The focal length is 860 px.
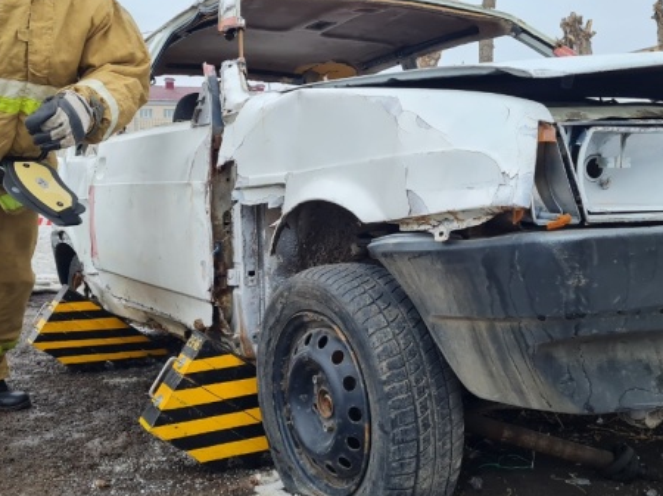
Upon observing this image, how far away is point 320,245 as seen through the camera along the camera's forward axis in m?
2.82

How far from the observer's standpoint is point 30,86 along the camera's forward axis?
3.22m

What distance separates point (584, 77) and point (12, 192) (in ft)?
6.79

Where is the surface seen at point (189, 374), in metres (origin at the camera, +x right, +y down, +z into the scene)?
(-0.48, 0.43, 2.89)

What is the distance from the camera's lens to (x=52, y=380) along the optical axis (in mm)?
4568

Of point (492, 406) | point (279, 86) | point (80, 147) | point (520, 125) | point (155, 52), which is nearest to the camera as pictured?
point (520, 125)

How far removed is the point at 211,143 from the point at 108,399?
1685 mm

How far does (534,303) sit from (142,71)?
212 centimetres

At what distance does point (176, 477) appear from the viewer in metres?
2.88

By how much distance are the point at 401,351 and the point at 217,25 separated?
5.90 feet

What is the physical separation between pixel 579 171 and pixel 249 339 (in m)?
1.35

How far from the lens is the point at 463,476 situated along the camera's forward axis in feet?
8.94

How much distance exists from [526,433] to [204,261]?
1215 millimetres

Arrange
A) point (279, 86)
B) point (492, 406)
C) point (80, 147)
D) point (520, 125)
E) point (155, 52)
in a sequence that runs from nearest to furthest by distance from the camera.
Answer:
point (520, 125) < point (492, 406) < point (279, 86) < point (155, 52) < point (80, 147)

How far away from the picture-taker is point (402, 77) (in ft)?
7.30

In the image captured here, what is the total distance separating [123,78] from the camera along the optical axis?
3278 mm

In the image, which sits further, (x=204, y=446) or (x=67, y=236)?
(x=67, y=236)

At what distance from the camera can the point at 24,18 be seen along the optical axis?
3.13 metres

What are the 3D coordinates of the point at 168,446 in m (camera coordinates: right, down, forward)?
(-0.62, 0.76, 3.24)

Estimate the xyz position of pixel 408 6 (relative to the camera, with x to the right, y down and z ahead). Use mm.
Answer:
(316, -998, 3633)

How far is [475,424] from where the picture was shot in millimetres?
2547

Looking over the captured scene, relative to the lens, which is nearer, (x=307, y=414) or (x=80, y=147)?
(x=307, y=414)

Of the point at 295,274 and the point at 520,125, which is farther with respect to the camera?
the point at 295,274
